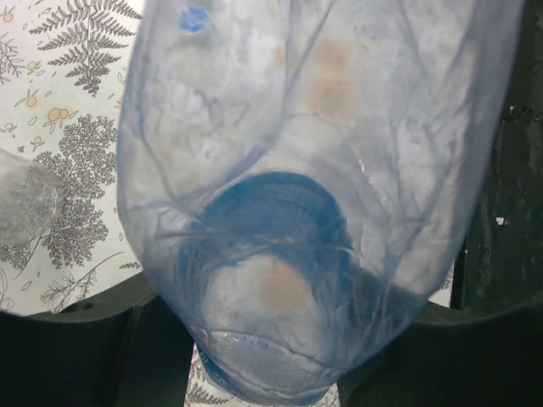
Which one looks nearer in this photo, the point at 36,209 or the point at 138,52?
the point at 36,209

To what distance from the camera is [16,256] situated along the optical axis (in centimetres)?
24.3

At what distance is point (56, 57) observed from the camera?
10.97 inches

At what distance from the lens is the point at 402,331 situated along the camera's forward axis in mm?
68

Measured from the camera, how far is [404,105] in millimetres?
261

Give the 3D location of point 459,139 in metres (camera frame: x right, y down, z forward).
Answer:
(0.156, -0.054, 0.265)

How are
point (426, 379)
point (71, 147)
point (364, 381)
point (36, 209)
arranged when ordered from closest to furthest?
point (426, 379), point (364, 381), point (36, 209), point (71, 147)

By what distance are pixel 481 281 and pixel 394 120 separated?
13.3 centimetres

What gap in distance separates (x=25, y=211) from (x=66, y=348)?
225mm

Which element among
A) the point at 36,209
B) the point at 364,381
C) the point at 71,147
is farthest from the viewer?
the point at 71,147

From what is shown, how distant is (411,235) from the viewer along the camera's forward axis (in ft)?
0.796

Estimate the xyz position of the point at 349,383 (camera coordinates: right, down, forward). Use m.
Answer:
(0.024, 0.050, 0.093)

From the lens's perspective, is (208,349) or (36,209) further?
(36,209)

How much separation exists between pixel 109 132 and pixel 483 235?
29.5cm

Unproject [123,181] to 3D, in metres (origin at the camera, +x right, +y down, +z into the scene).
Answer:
(-0.106, -0.019, 0.249)

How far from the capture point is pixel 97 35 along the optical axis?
0.926ft

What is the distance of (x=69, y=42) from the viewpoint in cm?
28.1

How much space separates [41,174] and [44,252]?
58 mm

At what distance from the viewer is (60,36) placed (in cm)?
28.3

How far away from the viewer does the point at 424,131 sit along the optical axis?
0.259 metres

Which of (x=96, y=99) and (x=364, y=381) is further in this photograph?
(x=96, y=99)

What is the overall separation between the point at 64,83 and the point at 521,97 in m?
0.372

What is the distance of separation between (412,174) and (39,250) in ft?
0.931
